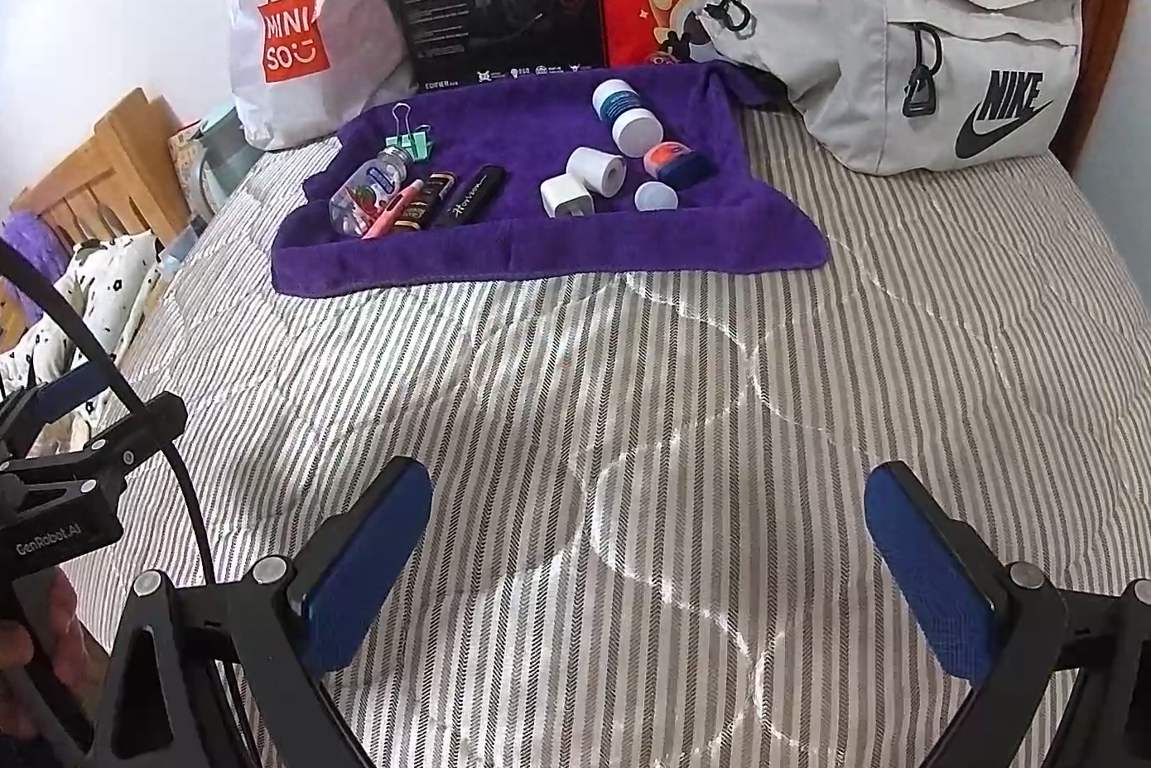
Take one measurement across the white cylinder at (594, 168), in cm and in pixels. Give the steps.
True size ~ 4.0 cm
Opposite edges: (570, 157), (622, 181)
Apparent size = sqrt((622 - 570)**2 + (181 - 157)**2) = 57 px
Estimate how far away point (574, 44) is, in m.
0.44
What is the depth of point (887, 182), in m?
0.35
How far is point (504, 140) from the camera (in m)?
0.40
